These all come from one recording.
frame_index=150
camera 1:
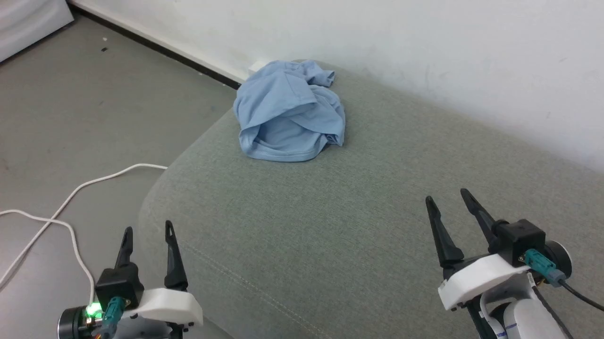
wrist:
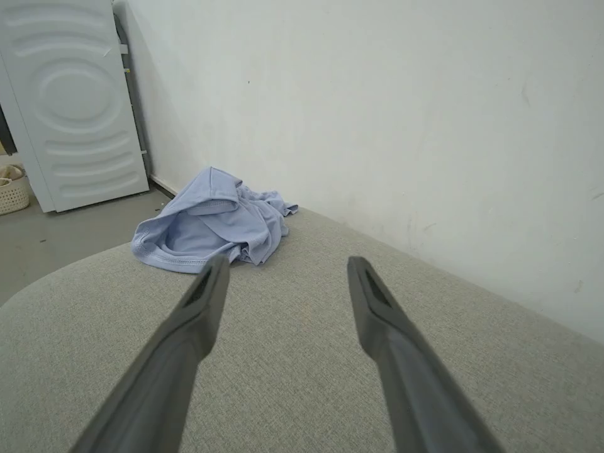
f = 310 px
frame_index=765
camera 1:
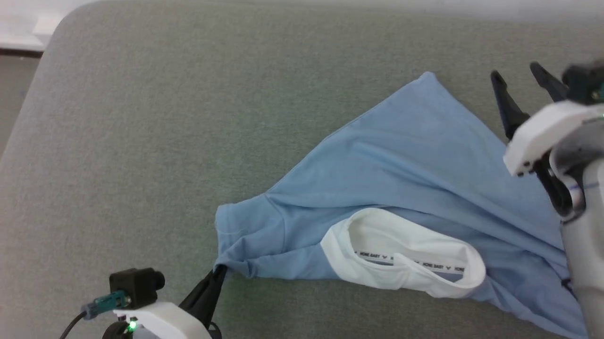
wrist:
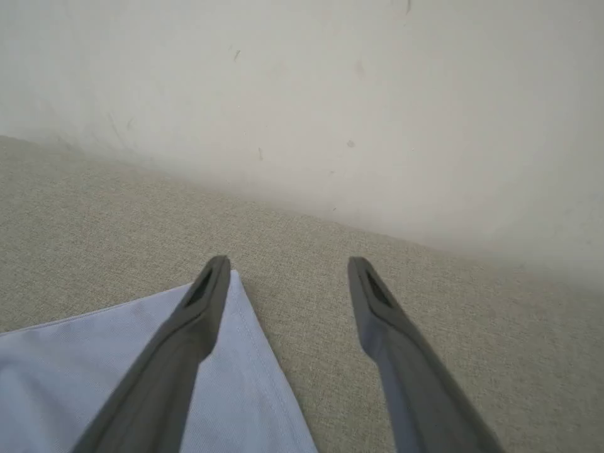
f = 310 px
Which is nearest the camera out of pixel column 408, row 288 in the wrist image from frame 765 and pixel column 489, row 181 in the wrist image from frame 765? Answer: pixel column 408, row 288 in the wrist image from frame 765
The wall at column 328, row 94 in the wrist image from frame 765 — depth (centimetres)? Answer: 35.7 centimeters
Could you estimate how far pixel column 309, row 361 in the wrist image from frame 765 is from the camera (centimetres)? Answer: 22.7 centimeters
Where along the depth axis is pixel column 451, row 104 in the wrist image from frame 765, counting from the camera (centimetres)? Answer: 32.5 centimeters
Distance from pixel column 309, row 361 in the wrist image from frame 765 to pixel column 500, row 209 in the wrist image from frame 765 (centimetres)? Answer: 31.2 centimeters
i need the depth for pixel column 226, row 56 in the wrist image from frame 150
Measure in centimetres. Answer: 86.5 centimeters
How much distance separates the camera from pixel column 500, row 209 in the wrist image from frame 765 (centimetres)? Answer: 38.9 centimeters
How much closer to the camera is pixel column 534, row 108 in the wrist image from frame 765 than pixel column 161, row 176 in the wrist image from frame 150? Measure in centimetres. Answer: 132.5 centimeters
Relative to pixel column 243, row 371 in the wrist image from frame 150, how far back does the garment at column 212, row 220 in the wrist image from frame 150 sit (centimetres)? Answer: 16.4 centimeters
